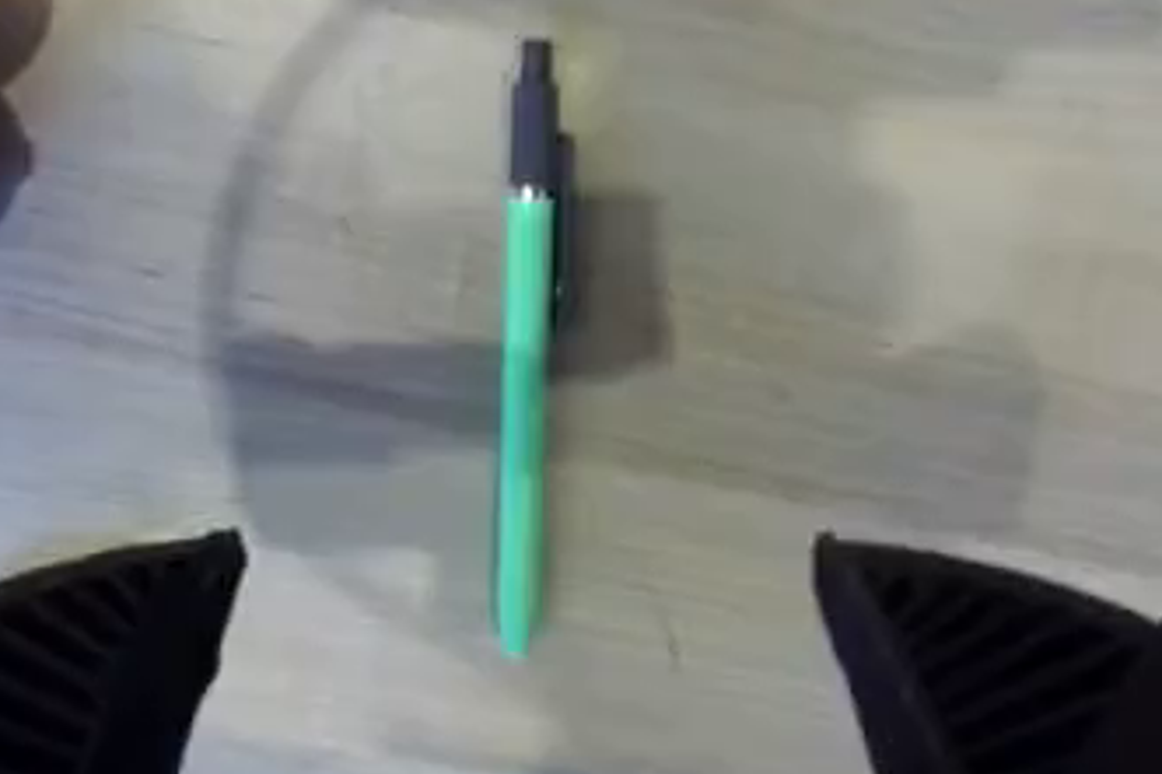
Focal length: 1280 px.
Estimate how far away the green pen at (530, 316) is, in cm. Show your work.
Physical span ≈ 14.6 cm
Opposite edges: (515, 656), (543, 44)
Span in pixels = √((543 − 515)² + (656 − 44)²) = 613 px
Distance = focal length × physical span ÷ span in pixels = 1280 × 14.6 ÷ 613 = 30.5 cm
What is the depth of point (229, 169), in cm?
29.0
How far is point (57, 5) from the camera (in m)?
0.279
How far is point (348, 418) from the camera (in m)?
0.308
